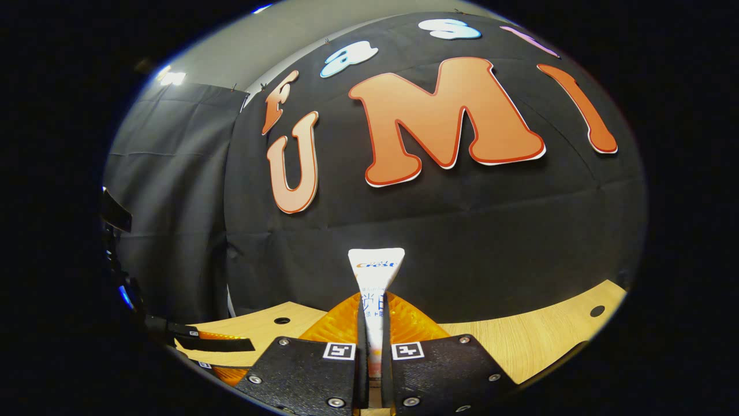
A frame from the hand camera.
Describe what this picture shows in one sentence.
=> A gripper with black and orange fingers holds a white tube above a light wooden table, in front of a black cloth backdrop with colourful letters on it.
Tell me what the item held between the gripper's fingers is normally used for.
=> Cleaning teeth
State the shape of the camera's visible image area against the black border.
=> It is rounded, like a circle with its top and bottom cut off.
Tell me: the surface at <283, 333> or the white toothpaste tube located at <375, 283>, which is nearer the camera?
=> The white toothpaste tube located at <375, 283>.
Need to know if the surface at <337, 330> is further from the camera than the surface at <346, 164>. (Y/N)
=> N.
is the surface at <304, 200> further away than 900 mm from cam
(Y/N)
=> N.
